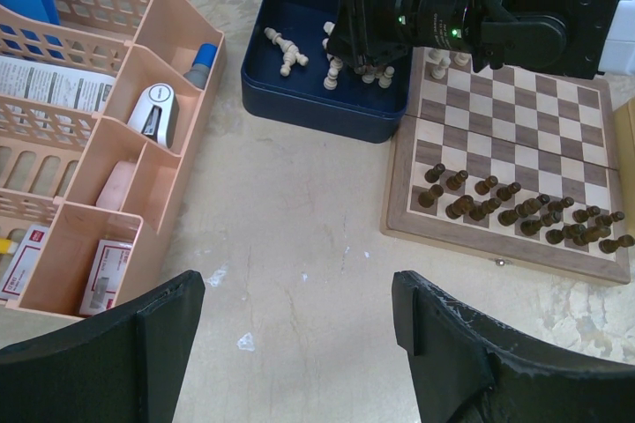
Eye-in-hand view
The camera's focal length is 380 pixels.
Taken left-right from the claw, the dark blue tray at x=356, y=112 is located 4.5 centimetres right.
The remaining forward travel before the fingers are even with the dark blue tray at x=356, y=112 is 27.2 centimetres.
